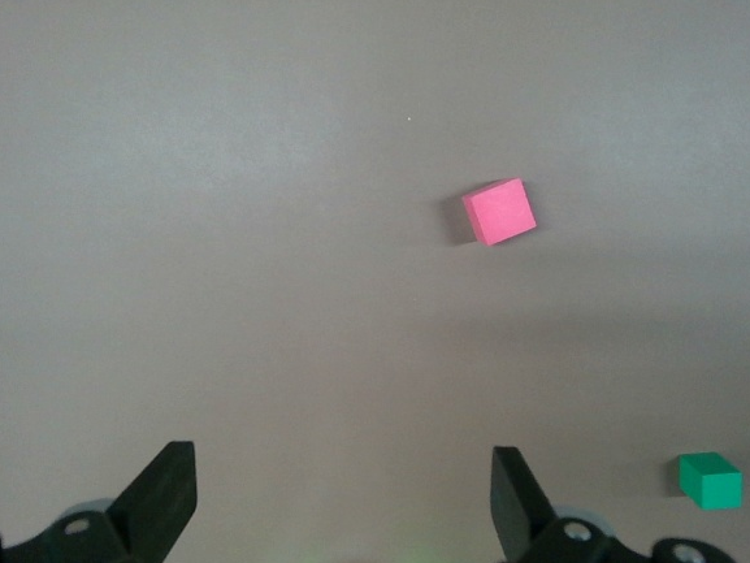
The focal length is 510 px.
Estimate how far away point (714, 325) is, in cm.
64.4
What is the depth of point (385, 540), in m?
0.711
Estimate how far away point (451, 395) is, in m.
0.669
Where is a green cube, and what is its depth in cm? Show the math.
Location: (711, 480)
Edges: (710, 453), (710, 509)
Span in the image = 509 - 453 = 56 px
Physical span ≈ 7.1 cm
Distance from the camera = focal length · physical span / span in the image = 510 · 7.1 / 56 = 64.7 cm
